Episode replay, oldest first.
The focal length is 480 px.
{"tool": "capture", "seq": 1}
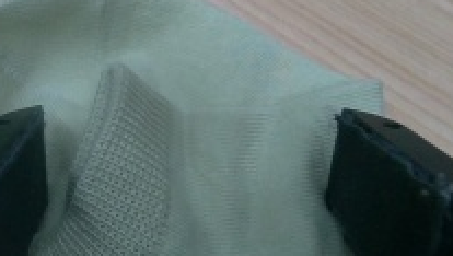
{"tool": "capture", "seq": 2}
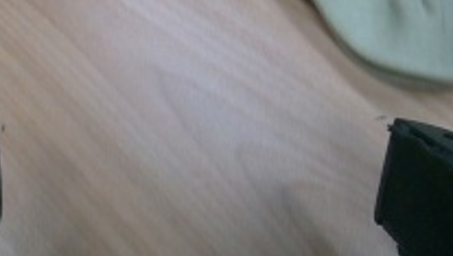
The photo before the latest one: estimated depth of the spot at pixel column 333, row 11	137 mm
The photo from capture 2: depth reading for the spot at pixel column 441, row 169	84 mm
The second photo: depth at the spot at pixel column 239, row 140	130 mm
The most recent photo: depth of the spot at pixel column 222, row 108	133 mm
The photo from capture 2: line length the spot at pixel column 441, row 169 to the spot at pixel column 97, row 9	105 mm
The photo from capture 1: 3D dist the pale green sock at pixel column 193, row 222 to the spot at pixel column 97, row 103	29 mm
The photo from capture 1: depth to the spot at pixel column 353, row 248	87 mm
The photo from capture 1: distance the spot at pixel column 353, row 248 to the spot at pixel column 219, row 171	27 mm
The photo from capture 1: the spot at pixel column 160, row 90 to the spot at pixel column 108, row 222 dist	30 mm
